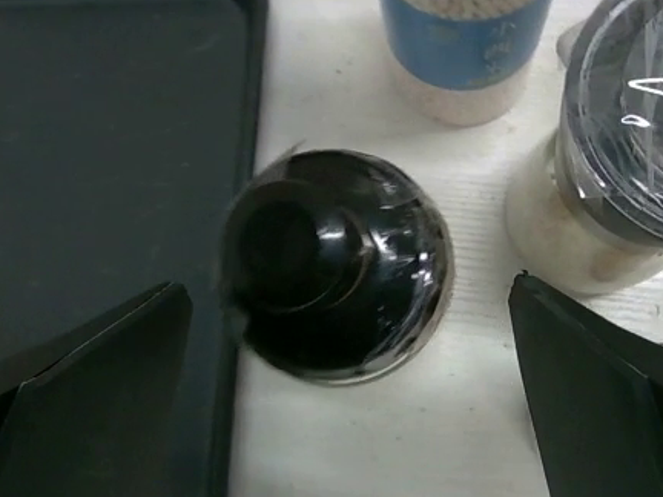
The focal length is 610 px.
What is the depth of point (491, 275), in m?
0.246
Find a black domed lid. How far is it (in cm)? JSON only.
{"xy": [336, 249], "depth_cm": 11.3}
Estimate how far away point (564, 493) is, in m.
0.110
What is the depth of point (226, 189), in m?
0.267
